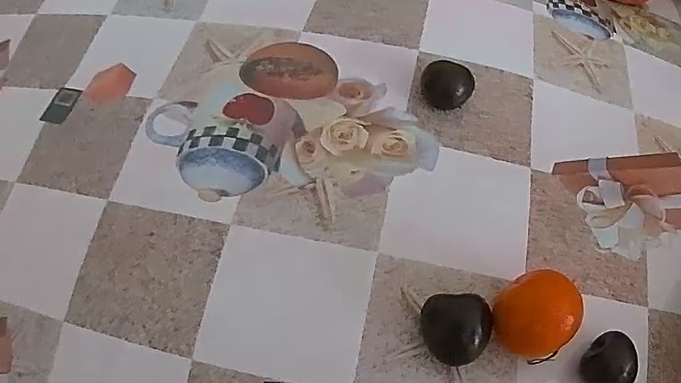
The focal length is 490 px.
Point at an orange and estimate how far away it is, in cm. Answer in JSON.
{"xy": [537, 311], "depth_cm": 17.8}
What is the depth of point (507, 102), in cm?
25.1
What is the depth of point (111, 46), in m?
0.234
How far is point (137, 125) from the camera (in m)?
0.218
